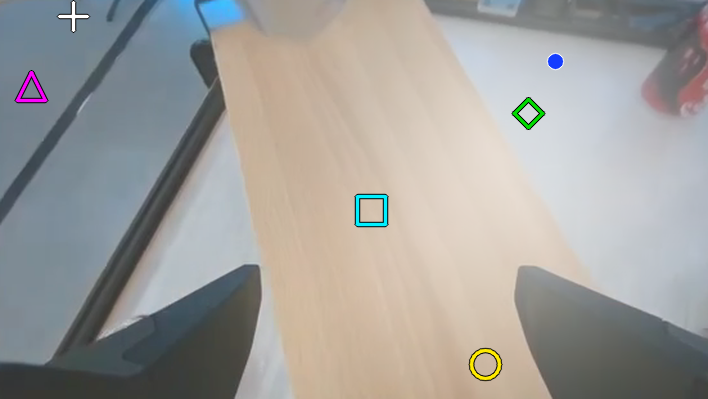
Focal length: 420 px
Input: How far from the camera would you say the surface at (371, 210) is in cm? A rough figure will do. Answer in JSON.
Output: {"answer_cm": 29}
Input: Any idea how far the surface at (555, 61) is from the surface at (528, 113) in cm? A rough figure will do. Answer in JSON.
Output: {"answer_cm": 9}
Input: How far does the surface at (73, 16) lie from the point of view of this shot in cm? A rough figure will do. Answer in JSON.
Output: {"answer_cm": 203}
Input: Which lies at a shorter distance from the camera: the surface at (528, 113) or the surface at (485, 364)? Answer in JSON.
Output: {"answer": "surface at (485, 364)"}
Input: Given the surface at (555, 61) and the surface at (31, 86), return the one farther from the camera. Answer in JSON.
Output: {"answer": "surface at (31, 86)"}
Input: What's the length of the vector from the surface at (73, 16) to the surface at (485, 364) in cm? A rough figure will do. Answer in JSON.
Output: {"answer_cm": 253}
